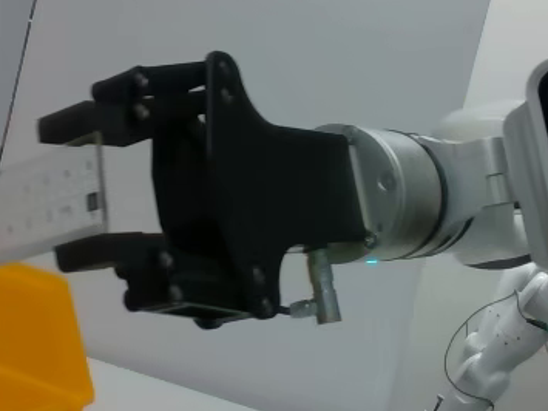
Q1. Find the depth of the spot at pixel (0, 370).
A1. 53.4cm

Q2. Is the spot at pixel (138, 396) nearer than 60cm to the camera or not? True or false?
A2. False

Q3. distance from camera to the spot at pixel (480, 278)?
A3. 250.9cm

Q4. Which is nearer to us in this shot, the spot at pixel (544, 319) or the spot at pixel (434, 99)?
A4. The spot at pixel (434, 99)

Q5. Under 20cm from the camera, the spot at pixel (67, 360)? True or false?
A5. False

